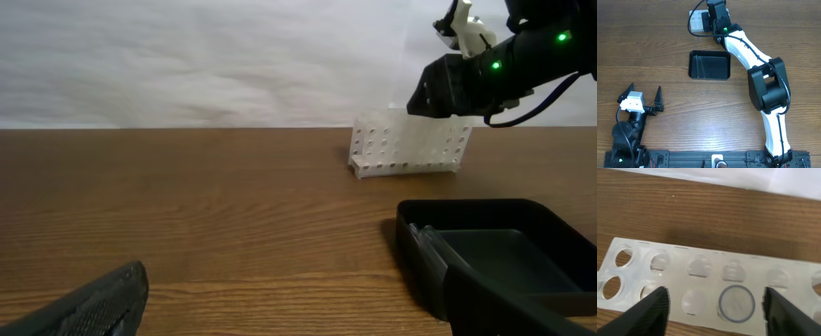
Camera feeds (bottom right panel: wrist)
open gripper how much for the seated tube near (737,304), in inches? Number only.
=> 1
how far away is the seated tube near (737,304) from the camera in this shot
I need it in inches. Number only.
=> 5
